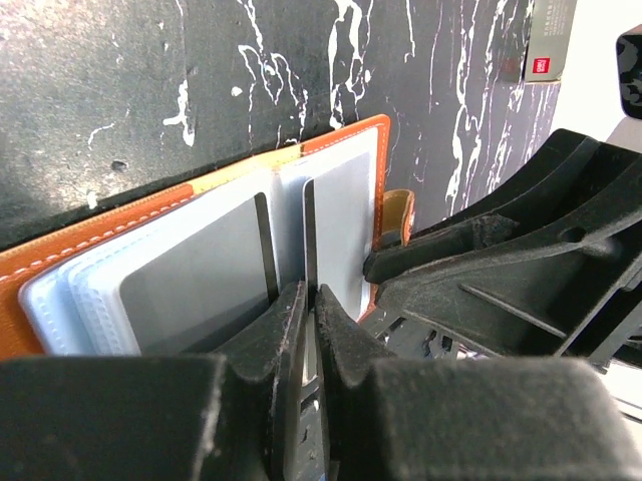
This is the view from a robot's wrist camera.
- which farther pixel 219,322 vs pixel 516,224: pixel 516,224
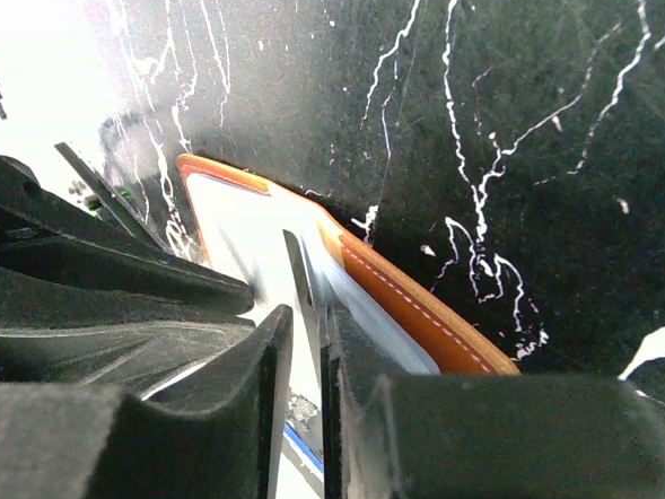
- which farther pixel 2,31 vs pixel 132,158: pixel 2,31
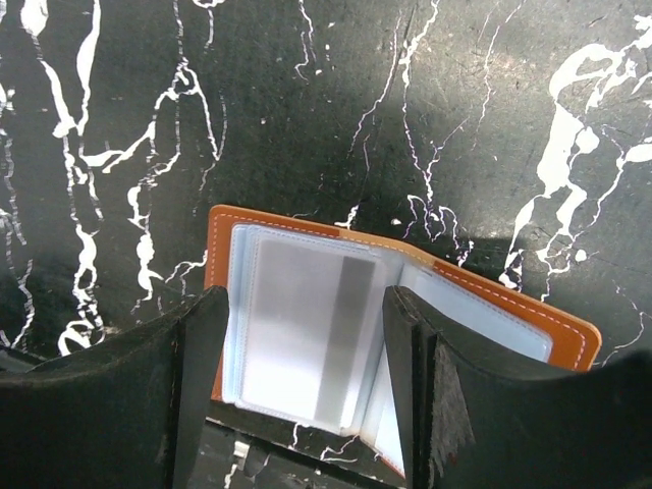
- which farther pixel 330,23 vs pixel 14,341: pixel 14,341
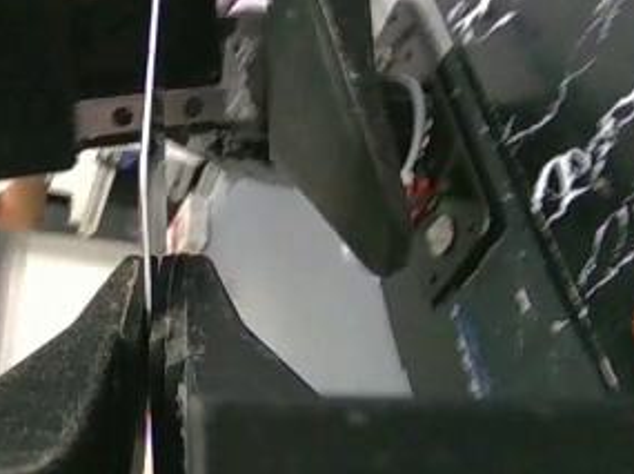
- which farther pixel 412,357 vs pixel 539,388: pixel 412,357
